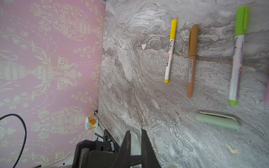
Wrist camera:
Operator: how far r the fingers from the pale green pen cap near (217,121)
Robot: around 15.4 centimetres
